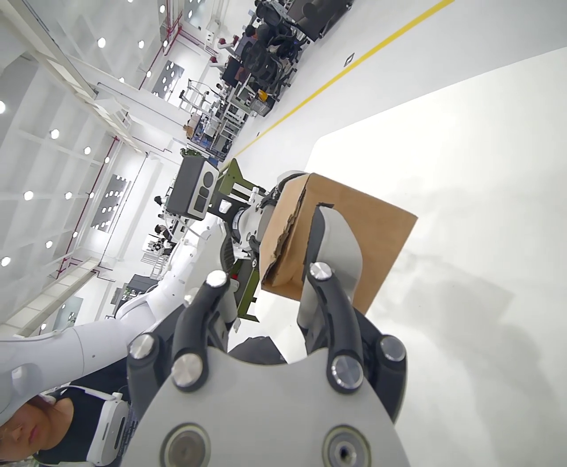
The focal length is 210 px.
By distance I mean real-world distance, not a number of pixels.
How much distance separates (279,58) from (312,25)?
91.0 centimetres

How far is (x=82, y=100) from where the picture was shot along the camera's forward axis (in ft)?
13.93

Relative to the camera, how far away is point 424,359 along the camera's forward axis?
0.24m

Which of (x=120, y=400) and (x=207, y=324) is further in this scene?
(x=120, y=400)

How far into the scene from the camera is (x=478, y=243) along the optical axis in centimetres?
23.5

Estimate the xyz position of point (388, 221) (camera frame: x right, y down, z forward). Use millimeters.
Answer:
(91, -3, 164)

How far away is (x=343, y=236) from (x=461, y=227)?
10.44 inches

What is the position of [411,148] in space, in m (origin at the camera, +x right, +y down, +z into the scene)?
(0.247, -0.135, 0.360)

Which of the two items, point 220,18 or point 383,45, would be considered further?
point 220,18

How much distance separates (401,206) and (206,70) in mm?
7287

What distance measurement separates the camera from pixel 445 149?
0.31 metres

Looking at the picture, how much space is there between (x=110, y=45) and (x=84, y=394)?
6.33 meters

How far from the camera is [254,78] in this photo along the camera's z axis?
12.829 feet

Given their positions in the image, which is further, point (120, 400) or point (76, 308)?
point (76, 308)

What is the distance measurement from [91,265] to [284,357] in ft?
23.69

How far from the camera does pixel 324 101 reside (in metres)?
2.31

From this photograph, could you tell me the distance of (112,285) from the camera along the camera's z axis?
5.59 meters

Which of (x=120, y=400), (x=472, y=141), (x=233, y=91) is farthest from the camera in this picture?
(x=233, y=91)

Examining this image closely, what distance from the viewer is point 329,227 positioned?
101 millimetres

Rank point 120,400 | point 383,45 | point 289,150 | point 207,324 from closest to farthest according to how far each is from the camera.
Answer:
point 207,324 → point 120,400 → point 383,45 → point 289,150

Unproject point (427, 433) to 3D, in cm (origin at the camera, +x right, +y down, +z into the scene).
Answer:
(17.7, 23.8, 21.0)

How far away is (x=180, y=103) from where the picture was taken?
5.76 m

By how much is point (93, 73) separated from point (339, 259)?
588.0 centimetres
